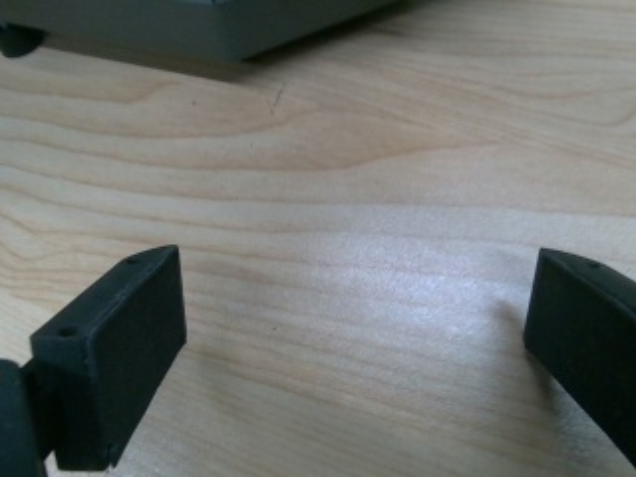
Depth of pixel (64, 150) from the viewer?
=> 120 millimeters
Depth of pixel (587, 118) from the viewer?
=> 111 millimeters
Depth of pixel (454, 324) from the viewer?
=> 89 millimeters
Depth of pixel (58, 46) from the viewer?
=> 141 millimeters
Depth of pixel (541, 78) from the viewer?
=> 119 millimeters
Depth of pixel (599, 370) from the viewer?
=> 62 millimeters
